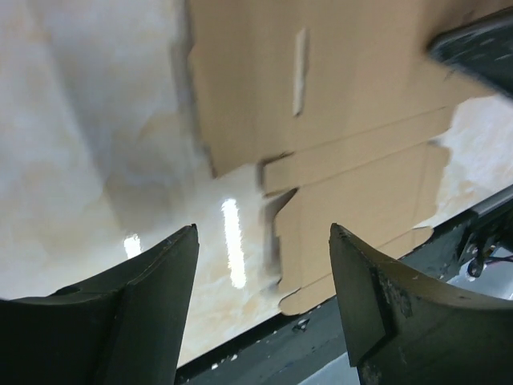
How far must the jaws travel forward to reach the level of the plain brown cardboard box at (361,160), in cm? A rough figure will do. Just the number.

7

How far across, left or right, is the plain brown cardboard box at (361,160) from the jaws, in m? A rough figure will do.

0.07 to the right

